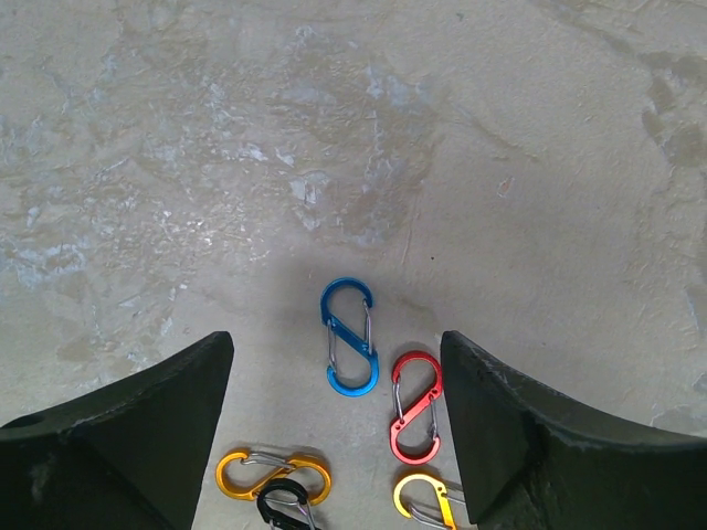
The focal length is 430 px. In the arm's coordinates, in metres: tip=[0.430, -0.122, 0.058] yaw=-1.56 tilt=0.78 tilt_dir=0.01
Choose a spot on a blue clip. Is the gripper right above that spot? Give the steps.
Blue clip: pixel (337, 328)
Spot straight below the gripper: (338, 323)
Offset right in the image ≈ 0.000 m
Offset up in the image ≈ -0.002 m
Image right, in the arm's axes = (cos(yaw), sin(yaw)) = (cos(-1.56), sin(-1.56)) = (0.011, -1.000)
Image up, in the arm's axes = (-sin(yaw), cos(yaw)) = (1.000, 0.011)
Move = offset right × image right + offset up × image up = 0.000 × (0.011, -1.000) + (-0.002) × (1.000, 0.011) = (-0.002, 0.000) m
New position = tip + move = (0.430, -0.122) + (-0.002, 0.000) = (0.428, -0.122) m
Distance to move = √((-0.002)² + 0.000²) = 0.002 m
Lined up (within 0.02 m)? 0.002 < 0.02, so yes
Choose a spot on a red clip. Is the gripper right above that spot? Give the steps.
Red clip: pixel (433, 392)
Spot straight below the gripper: (338, 323)
Offset right in the image ≈ 0.042 m
Offset up in the image ≈ -0.030 m
Image right, in the arm's axes = (cos(yaw), sin(yaw)) = (cos(-1.56), sin(-1.56)) = (0.011, -1.000)
Image up, in the arm's axes = (-sin(yaw), cos(yaw)) = (1.000, 0.011)
Move = offset right × image right + offset up × image up = 0.042 × (0.011, -1.000) + (-0.030) × (1.000, 0.011) = (-0.030, -0.042) m
New position = tip + move = (0.430, -0.122) + (-0.030, -0.042) = (0.400, -0.164) m
Distance to move = √((-0.030)² + (-0.042)²) = 0.052 m
Lined up (within 0.02 m)? 0.052 ≥ 0.02, so no
